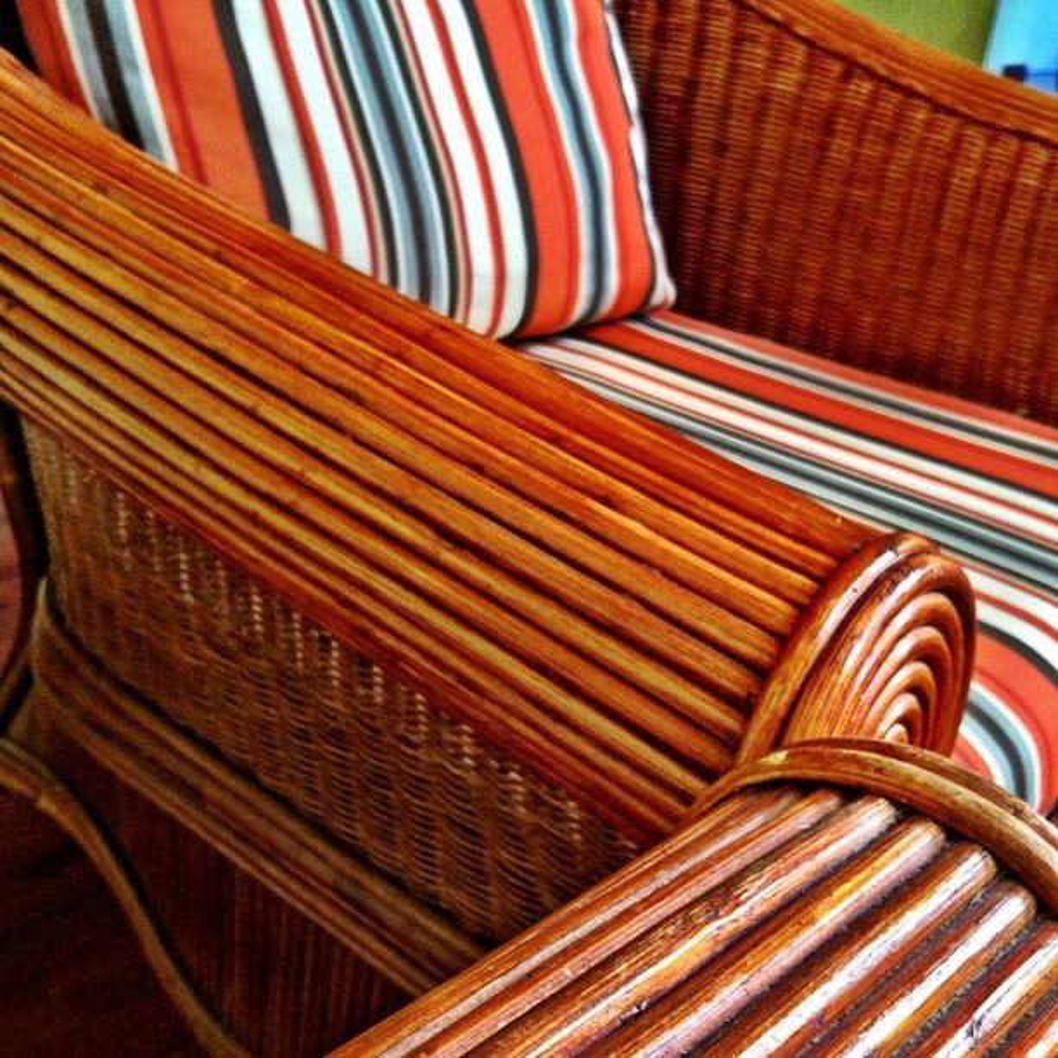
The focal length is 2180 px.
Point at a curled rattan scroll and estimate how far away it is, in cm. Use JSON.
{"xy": [875, 654], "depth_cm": 106.7}
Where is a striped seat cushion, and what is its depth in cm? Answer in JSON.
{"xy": [879, 483], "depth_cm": 150.5}
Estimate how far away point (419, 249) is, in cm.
154.1
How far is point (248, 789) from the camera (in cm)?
132.5
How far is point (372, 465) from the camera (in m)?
1.131
